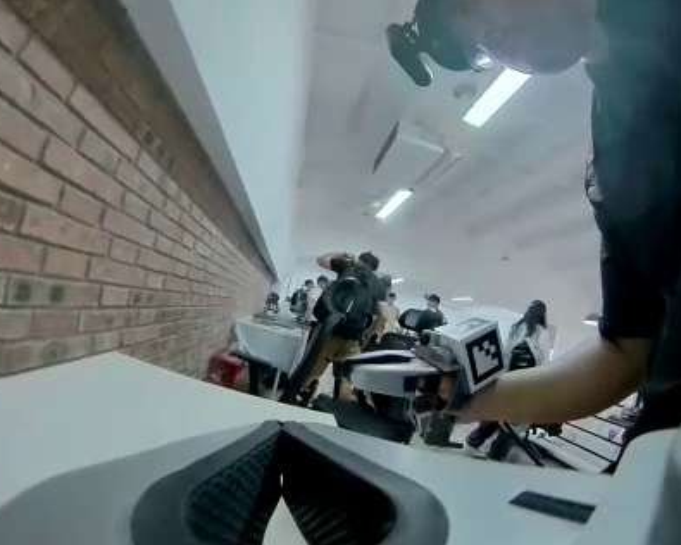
<question>Give me the range from the camera to pixel (307, 185).
a. 6.42m b. 4.22m c. 2.77m d. 9.78m</question>
<answer>b</answer>
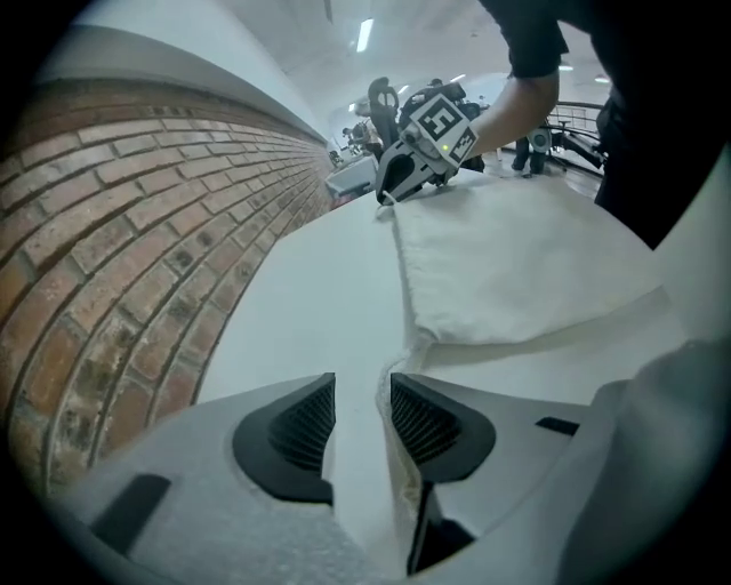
<question>Give me the range from the camera to pixel (290, 149).
a. 1.06m b. 4.45m c. 2.17m</question>
<answer>a</answer>
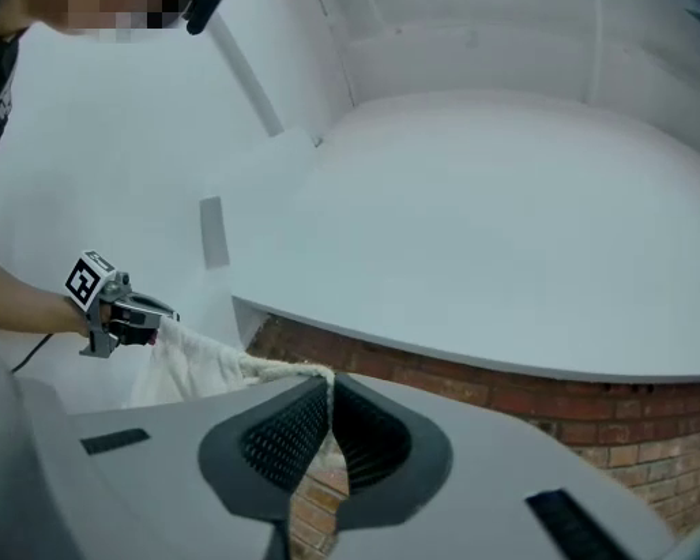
<question>Give me the range from the camera to pixel (497, 162).
a. 0.56m b. 1.23m</question>
<answer>a</answer>
